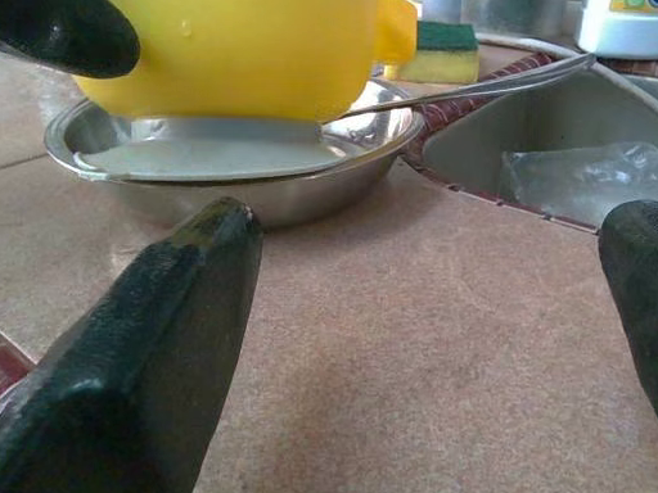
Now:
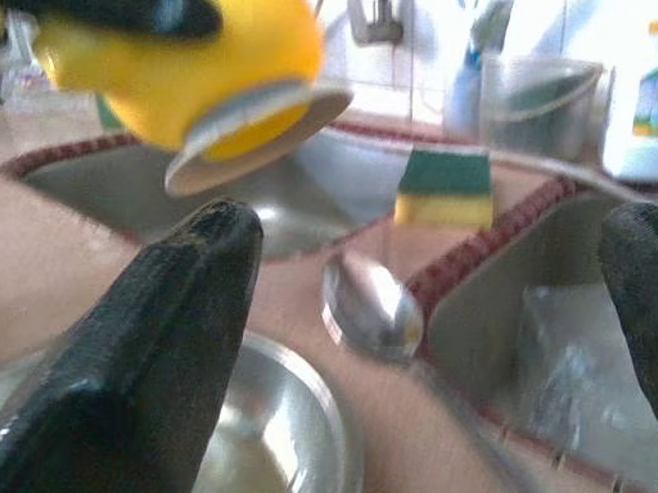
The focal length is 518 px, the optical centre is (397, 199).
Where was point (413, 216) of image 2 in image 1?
[401, 72]
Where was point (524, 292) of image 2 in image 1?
[503, 155]
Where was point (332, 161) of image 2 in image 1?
hidden
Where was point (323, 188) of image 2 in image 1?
hidden
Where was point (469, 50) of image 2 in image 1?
out of view
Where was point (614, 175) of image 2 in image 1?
[590, 51]
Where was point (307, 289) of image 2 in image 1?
hidden
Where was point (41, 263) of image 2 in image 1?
[34, 105]
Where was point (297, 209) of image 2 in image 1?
hidden
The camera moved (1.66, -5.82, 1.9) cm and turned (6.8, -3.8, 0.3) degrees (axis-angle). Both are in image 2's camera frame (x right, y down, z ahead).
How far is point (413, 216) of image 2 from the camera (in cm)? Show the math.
Match in image 1: (401, 72)
Lens distortion: small
Without the rotation = (401, 72) rotated by (-6.8, 3.8, -0.3) degrees = (435, 135)
Disparity in y = 135 − 216 = -81 px
Pixels from centre = 135 − 199 = -64 px
Depth = (focal length × move down − pixels from centre × move ahead) / disparity = (518 × (-5.82) − (-64) × 1.9) / (-81) = (-3014.76 − (-121.6)) / (-81) = -2893.16 / (-81) = 35.7 cm
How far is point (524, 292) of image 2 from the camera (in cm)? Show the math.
Match in image 1: (503, 155)
Lens distortion: small
Without the rotation = (503, 155) rotated by (-6.8, 3.8, -0.3) degrees = (539, 216)
Disparity in y = 216 − 292 = -76 px
Pixels from centre = 216 − 199 = 17 px
Depth = (focal length × move down − pixels from centre × move ahead) / disparity = (518 × (-5.82) − 17 × 1.9) / (-76) = (-3014.76 − 32.3) / (-76) = -3047.06 / (-76) = 40.1 cm
